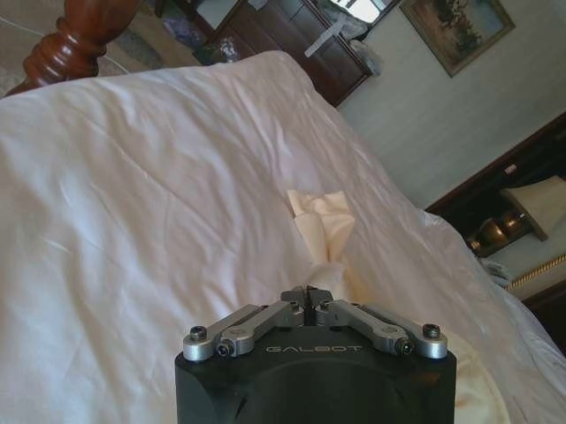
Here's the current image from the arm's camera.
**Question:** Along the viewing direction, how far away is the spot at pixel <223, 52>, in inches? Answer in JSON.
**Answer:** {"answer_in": 111.8}

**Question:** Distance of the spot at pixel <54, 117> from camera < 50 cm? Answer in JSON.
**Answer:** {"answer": true}

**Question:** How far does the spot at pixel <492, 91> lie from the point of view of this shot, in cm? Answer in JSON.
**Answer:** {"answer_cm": 325.1}

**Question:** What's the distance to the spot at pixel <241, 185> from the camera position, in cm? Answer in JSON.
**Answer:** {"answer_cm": 44.0}

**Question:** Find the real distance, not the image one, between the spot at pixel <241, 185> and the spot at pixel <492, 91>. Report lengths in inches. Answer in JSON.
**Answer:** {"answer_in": 143.0}

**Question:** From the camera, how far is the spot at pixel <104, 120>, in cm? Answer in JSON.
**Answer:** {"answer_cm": 32.5}

